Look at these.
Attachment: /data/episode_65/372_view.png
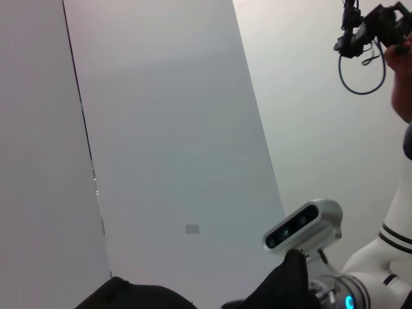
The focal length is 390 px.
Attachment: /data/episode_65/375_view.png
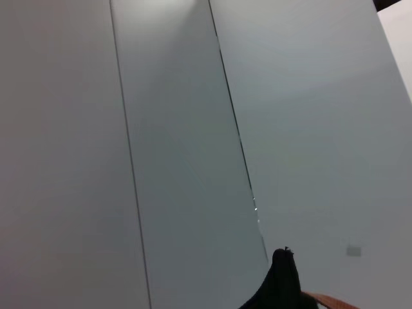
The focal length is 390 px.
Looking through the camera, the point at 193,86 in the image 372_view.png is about 90.6cm away.
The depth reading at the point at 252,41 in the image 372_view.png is 182.8cm.
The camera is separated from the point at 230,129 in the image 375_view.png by 106.2cm.
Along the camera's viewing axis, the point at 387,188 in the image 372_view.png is 164.0cm out.
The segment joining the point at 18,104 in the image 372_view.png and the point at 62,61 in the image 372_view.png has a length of 23.7cm.
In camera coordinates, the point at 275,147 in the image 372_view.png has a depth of 174.9cm.
